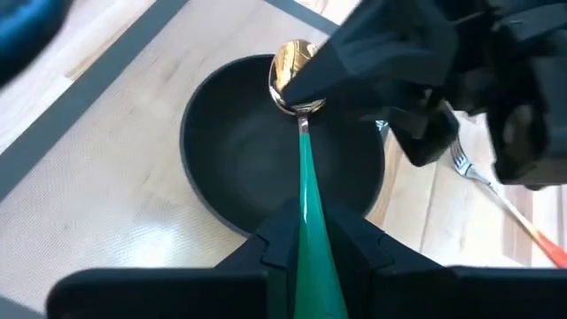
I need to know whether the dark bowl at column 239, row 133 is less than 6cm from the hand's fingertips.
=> no
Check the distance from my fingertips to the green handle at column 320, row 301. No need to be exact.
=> 4cm
